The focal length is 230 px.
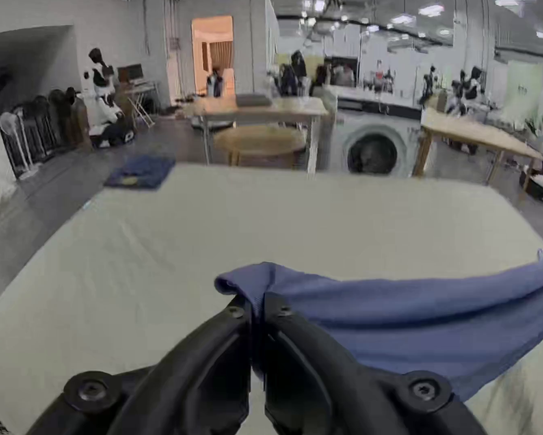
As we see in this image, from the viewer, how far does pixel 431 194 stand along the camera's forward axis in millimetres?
846

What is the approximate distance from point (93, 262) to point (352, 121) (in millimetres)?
1377

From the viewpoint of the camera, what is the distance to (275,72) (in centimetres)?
559.0

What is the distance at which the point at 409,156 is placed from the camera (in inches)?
52.43

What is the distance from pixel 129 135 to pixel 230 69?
11.715ft

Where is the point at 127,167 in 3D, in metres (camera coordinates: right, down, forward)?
(-0.618, -0.205, 0.852)

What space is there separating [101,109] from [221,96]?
187.2cm

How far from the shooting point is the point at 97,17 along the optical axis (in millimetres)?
2467

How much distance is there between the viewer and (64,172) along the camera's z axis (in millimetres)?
2176

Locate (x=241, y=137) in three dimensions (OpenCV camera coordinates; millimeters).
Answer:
(-240, -640, 1760)

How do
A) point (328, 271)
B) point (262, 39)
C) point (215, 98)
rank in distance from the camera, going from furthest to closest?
point (262, 39), point (215, 98), point (328, 271)

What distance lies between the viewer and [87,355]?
30.2 cm

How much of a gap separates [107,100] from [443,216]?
12.796 feet

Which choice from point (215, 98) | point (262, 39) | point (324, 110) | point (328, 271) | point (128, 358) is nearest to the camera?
point (128, 358)

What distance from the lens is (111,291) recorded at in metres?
0.431

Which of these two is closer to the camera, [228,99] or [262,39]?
[228,99]

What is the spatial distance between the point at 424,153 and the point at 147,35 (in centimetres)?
612.5

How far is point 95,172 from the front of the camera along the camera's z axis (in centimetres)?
218.4

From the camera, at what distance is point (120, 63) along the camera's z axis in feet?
11.712

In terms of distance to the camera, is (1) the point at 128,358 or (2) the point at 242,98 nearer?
(1) the point at 128,358

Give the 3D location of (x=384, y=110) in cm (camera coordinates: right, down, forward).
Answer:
(67.8, -60.8, 116.4)

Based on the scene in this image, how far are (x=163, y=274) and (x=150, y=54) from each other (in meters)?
6.037

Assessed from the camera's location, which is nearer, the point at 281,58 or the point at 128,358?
the point at 128,358
